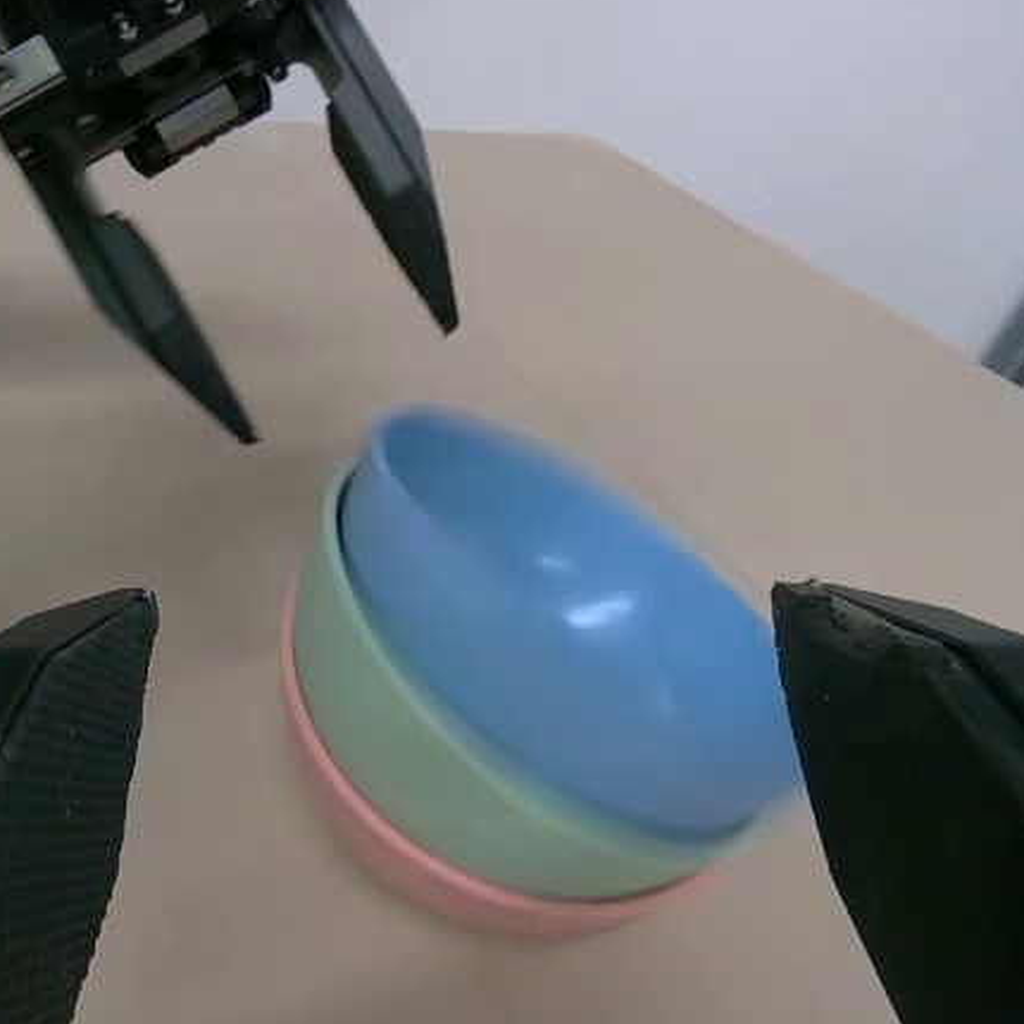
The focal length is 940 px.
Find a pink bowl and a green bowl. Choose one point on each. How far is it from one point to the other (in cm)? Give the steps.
Pink bowl: pixel (465, 879), depth: about 21.0 cm
Green bowl: pixel (401, 729), depth: about 20.2 cm
Gap in the image plane: about 3.9 cm
Depth gap = 21.0 - 20.2 = 0.8 cm
Total distance = sqrt(gap in the image plane^2 + depth gap^2) = sqrt(3.9^2 + 0.8^2) = 4.0 cm
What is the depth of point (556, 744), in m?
0.198
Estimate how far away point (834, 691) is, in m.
0.087
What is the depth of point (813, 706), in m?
0.091
